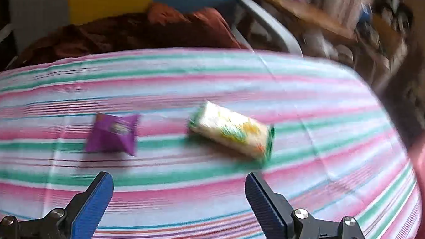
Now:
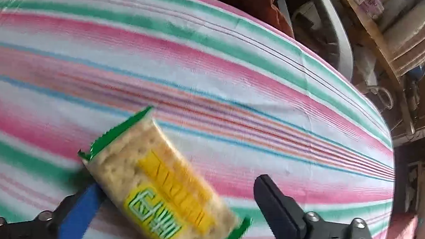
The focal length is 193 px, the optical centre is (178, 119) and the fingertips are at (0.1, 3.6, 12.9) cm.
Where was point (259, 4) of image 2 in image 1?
[227, 42]
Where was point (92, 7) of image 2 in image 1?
[146, 69]
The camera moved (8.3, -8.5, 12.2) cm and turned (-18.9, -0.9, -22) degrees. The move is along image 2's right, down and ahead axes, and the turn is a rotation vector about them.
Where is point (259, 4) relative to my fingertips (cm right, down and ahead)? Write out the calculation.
Match in image 1: (227, 42)
Lens distortion: too large to triangulate
Depth by eye ≈ 18.3 cm
Right of the camera ≈ 9.6 cm
Down from the camera ≈ -13.6 cm
From the fingertips = (right, down, depth) − fingertips = (9.6, -13.6, 18.3) − (0.1, 3.6, 12.9) = (9.5, -17.2, 5.4) cm
Between the fingers? no
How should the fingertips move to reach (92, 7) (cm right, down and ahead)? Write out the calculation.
Match in image 1: (146, 69)
Lens distortion: too large to triangulate
Depth by eye ≈ 14.1 cm
Right of the camera ≈ -7.9 cm
Down from the camera ≈ -10.1 cm
From the fingertips = (right, down, depth) − fingertips = (-7.9, -10.1, 14.1) − (0.1, 3.6, 12.9) = (-8.0, -13.7, 1.2) cm
Between the fingers? no
